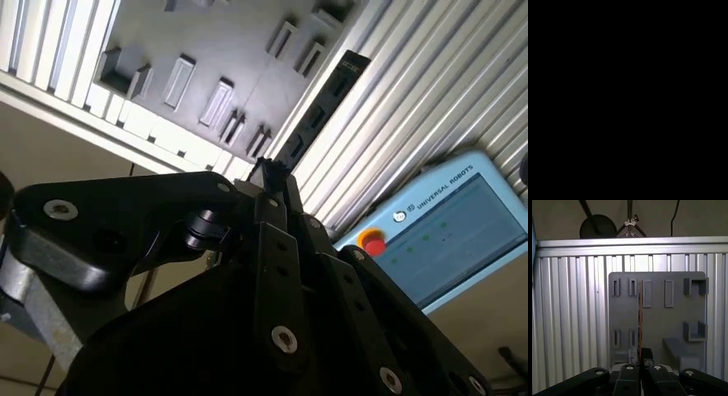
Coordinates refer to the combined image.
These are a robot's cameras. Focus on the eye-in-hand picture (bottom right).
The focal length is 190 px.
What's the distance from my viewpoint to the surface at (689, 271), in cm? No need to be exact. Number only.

41

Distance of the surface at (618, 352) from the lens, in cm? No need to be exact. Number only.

41

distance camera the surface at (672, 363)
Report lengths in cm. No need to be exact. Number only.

41

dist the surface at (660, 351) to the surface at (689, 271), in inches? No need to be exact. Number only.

7

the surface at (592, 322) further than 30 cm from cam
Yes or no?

yes

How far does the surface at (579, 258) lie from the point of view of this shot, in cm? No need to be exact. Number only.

40

